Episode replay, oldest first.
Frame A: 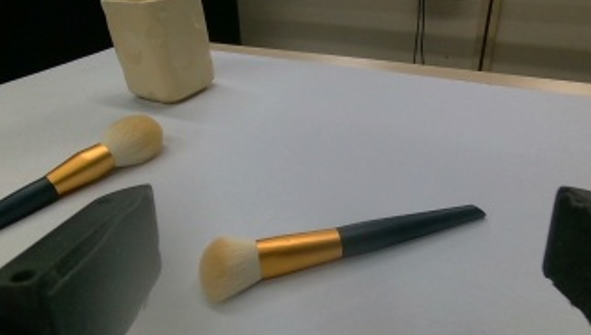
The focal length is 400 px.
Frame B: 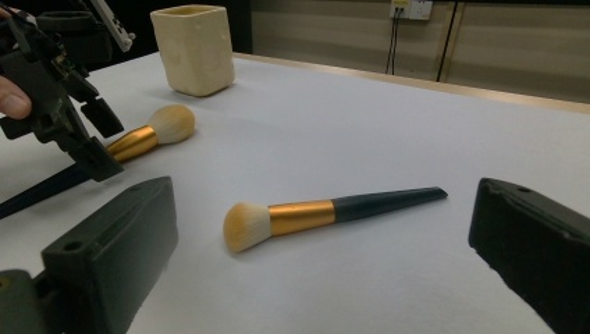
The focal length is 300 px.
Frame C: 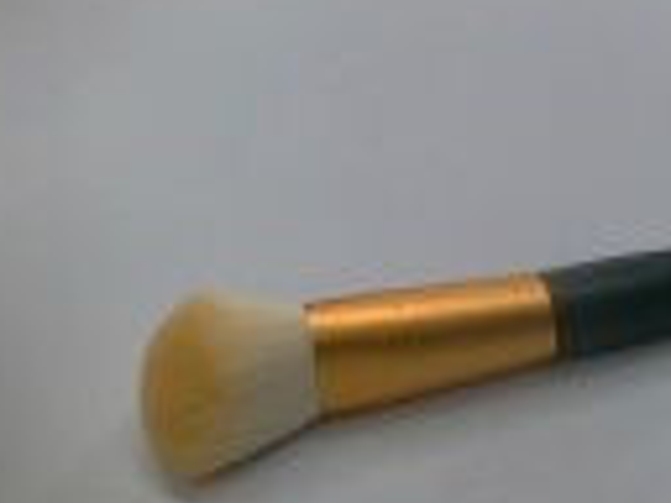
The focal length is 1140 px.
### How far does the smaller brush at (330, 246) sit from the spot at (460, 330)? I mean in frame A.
3.0 inches

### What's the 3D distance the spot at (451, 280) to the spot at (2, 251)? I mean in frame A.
10.7 inches

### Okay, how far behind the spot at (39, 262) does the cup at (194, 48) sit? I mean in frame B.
7.4 inches

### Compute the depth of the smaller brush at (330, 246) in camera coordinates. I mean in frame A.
8.6 inches

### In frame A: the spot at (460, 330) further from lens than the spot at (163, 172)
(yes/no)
no

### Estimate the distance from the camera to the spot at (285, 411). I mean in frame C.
8.1 inches

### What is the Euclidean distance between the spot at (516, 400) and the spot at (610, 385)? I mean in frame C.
0.7 inches

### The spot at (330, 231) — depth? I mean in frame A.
8.8 inches

